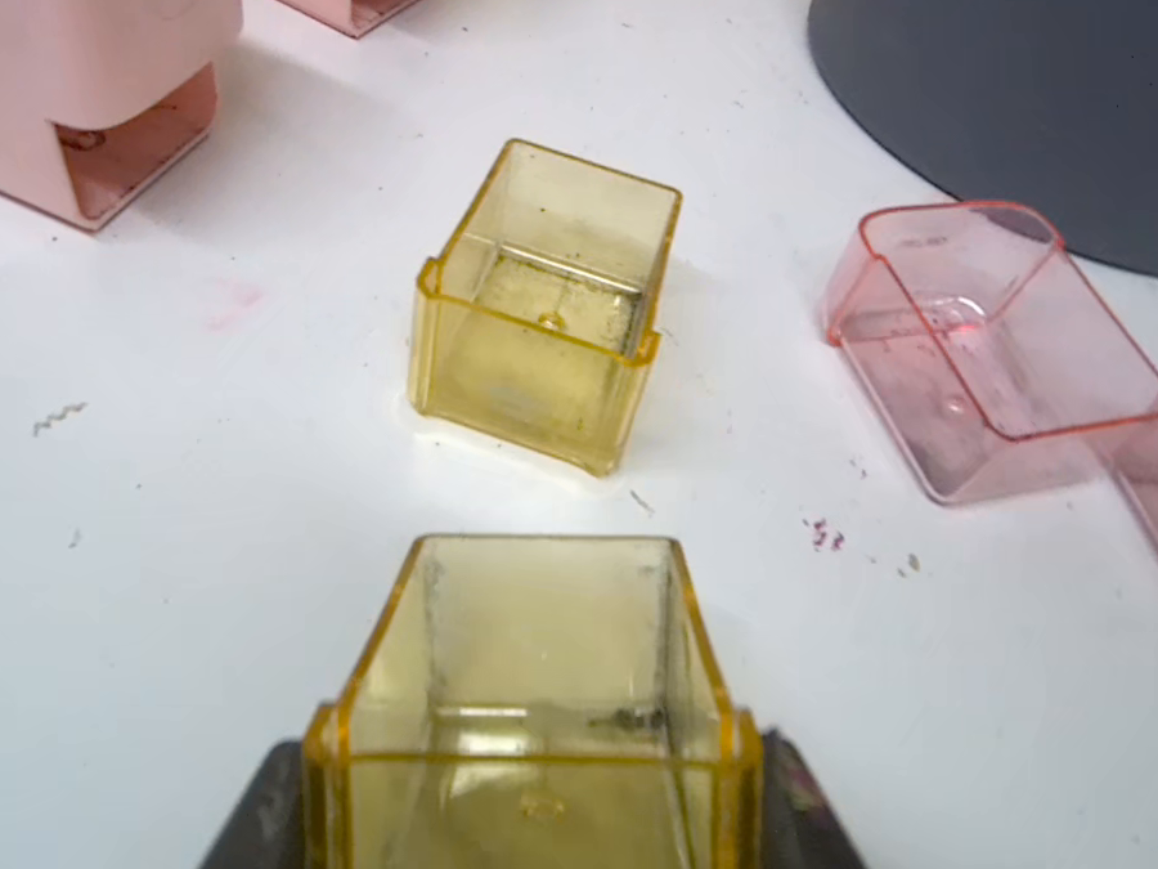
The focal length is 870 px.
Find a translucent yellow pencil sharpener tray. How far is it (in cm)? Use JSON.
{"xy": [541, 285], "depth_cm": 22.0}
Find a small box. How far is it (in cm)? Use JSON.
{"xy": [1004, 371], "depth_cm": 22.2}
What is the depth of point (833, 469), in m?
0.196
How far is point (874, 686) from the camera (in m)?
0.163
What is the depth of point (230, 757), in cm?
14.1
